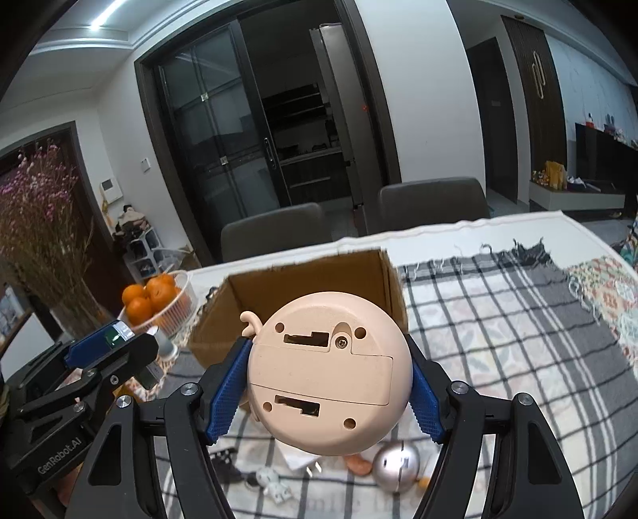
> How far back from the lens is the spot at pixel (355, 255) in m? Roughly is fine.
0.32
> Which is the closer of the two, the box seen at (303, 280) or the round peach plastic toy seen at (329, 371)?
round peach plastic toy
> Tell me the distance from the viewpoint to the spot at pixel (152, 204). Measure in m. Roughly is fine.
1.54
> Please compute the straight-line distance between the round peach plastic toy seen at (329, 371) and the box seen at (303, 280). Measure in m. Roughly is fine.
0.26
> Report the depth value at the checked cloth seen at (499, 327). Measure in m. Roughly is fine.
0.32
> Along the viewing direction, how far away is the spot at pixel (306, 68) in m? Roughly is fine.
2.50
